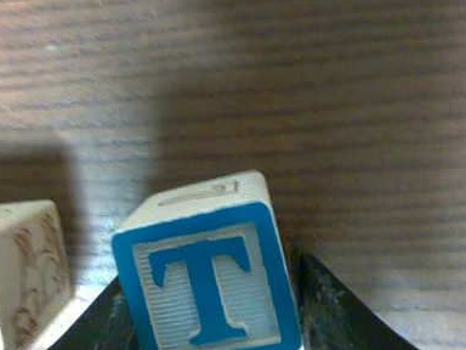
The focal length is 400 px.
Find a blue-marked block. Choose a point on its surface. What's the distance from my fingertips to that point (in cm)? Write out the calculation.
Where the fingertips would meet: pixel (211, 297), depth ~ 9.5 cm
Blue-marked block: pixel (198, 255), depth ~ 7.4 cm
Ahead = object depth - fingertip depth = 7.4 - 9.5 = -2.1 cm
Right of the fingertips ~ -0.2 cm
Down from the fingertips ~ -1.5 cm
Distance = sqrt(ahead**2 + right**2 + down**2) = sqrt((-2.1)**2 + (-0.2)**2 + (-1.5)**2) = 2.6 cm
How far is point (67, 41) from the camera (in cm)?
9.9
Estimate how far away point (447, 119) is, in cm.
9.2
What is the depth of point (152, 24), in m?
0.096
